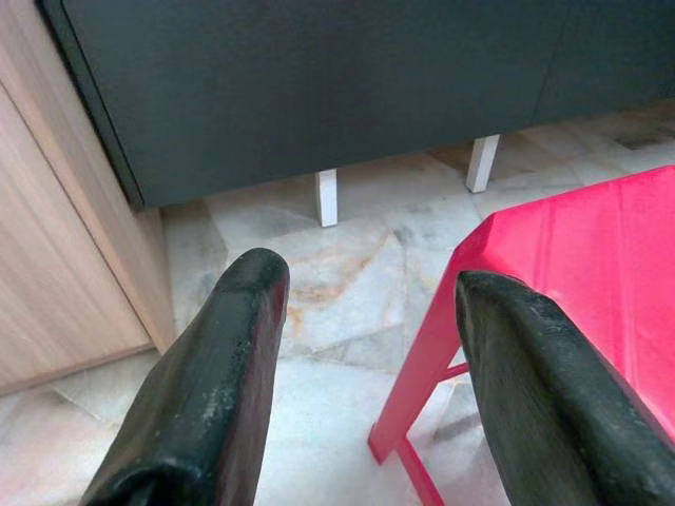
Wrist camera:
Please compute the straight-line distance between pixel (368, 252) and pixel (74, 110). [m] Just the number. 0.586
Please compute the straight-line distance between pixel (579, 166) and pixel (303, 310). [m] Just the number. 0.868
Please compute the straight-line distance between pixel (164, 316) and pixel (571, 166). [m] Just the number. 1.077
